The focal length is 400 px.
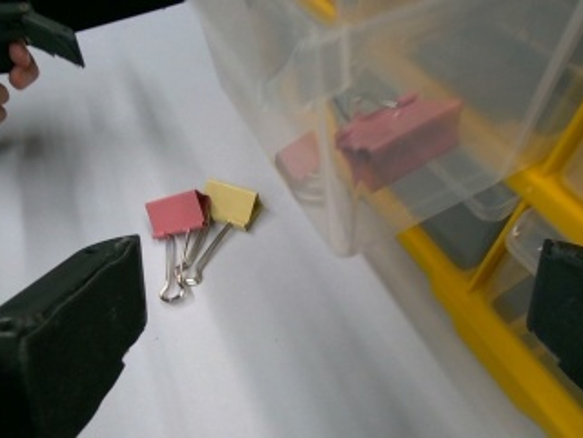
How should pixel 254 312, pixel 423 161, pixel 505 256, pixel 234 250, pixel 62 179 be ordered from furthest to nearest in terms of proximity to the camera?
pixel 62 179
pixel 234 250
pixel 254 312
pixel 505 256
pixel 423 161

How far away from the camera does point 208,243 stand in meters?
0.282

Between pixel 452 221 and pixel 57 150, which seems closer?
pixel 452 221

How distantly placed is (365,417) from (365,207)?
0.144 metres

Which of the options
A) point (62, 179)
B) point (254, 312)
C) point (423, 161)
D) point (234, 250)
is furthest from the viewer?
point (62, 179)

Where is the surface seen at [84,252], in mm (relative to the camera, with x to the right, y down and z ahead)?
(-41, 7, 79)

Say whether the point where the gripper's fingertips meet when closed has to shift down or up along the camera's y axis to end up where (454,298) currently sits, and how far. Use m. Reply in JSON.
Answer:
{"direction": "down", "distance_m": 0.037}

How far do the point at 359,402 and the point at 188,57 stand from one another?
379 millimetres

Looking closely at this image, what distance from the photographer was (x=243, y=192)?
0.279 m

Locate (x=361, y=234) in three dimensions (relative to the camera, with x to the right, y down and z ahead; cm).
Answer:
(2.2, 0.5, 12.6)

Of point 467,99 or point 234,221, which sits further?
point 234,221

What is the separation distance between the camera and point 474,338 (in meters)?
0.212

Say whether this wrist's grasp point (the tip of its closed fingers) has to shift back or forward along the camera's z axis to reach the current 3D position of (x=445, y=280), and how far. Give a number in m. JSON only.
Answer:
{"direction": "forward", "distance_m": 0.112}

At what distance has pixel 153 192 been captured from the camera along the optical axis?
31.9 centimetres

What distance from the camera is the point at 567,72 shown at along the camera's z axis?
0.342 feet

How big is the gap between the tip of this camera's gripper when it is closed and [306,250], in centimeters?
16.1

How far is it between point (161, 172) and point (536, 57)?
0.945ft

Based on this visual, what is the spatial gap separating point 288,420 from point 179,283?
0.109 metres

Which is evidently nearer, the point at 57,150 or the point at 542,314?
the point at 542,314

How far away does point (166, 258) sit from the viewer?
0.279m

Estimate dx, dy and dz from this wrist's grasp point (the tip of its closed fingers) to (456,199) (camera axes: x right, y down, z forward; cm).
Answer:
(4.6, -1.3, 2.3)

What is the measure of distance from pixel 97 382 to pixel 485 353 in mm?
200

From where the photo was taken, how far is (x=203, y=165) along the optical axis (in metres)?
0.331

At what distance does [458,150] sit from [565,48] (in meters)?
0.035

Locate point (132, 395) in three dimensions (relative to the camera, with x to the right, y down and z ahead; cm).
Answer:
(-9.1, 10.1, 22.7)

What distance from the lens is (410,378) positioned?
0.218 metres

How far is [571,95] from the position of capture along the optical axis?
114 millimetres
